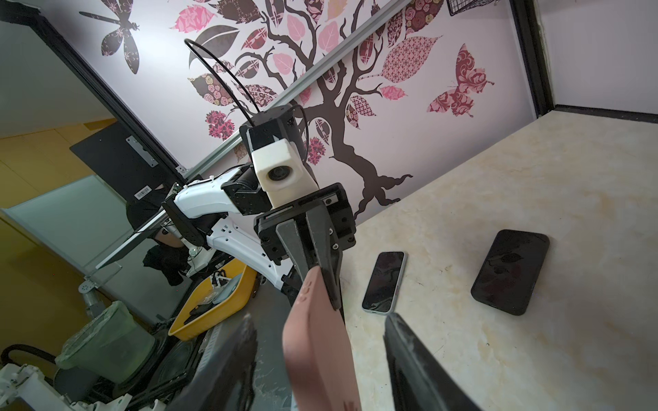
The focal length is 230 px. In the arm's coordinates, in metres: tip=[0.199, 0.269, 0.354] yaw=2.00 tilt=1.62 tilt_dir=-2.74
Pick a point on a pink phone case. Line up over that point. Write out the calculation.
Pink phone case: pixel (316, 340)
Spot straight below the gripper: (316, 326)
Gap right in the picture ≈ 0.004 m
Gap up in the picture ≈ -0.011 m
Picture right, in the arm's axes = (cos(yaw), sin(yaw)) = (cos(2.00), sin(2.00)) = (-0.416, 0.909)
Picture up, in the arm's axes = (-sin(yaw), cos(yaw)) = (-0.909, -0.416)
Move = gap right × picture right + gap up × picture up = 0.004 × (-0.416, 0.909) + (-0.011) × (-0.909, -0.416) = (0.008, 0.008) m
Target = tip + move = (0.199, 0.269) + (0.008, 0.008) = (0.207, 0.277) m
Length of the move = √(0.008² + 0.008²) = 0.011 m
Lined up before moving (within 0.02 m)? 0.011 < 0.02, so yes
